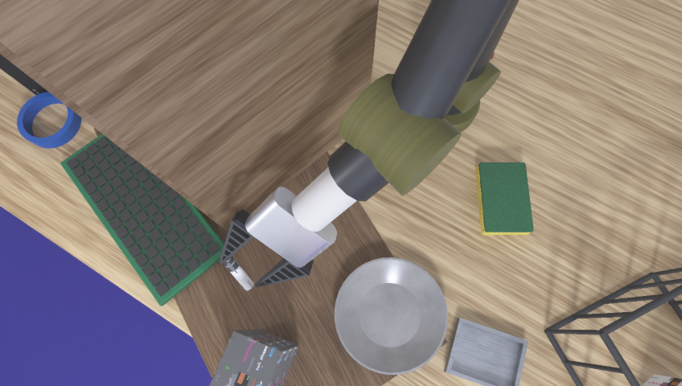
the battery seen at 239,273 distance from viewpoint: 57 cm
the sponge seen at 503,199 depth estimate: 70 cm
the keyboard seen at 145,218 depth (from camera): 71 cm
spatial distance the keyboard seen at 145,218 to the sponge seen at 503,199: 57 cm
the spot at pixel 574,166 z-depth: 74 cm
